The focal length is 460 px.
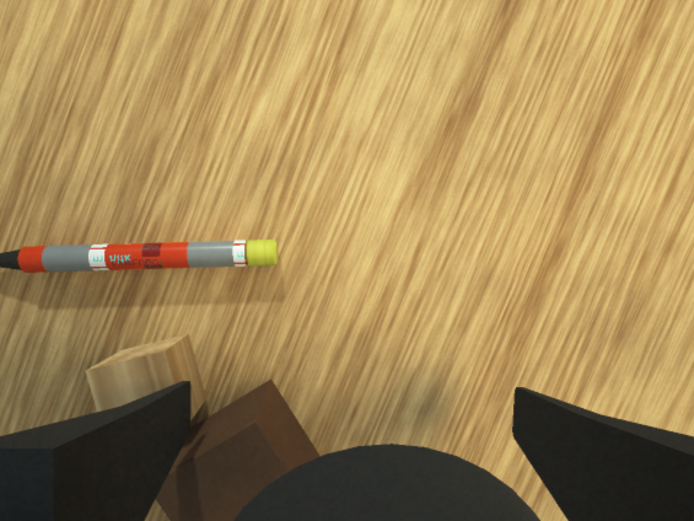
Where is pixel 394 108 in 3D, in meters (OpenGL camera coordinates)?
(0.019, 0.059, -0.180)

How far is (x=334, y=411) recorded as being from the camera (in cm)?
18.6

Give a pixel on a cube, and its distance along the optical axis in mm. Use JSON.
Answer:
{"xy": [232, 462], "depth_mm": 144}

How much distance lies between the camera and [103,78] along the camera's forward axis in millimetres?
174

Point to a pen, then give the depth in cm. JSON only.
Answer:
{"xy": [135, 256], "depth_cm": 16.9}

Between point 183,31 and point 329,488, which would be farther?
point 183,31

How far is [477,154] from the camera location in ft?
0.60

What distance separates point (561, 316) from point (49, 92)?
218 mm

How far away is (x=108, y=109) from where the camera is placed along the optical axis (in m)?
0.17

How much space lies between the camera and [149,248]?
0.556ft

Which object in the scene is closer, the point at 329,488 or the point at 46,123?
the point at 329,488

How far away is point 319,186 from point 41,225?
108mm

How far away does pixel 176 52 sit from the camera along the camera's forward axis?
0.17 meters

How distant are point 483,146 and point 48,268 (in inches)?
6.74

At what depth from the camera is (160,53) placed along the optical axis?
0.572 ft

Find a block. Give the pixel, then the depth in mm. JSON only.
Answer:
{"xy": [146, 374], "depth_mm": 154}

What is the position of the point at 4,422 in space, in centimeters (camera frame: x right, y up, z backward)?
(-13.5, -6.4, -18.0)

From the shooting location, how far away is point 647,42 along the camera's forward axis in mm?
183

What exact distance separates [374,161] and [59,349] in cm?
14.4
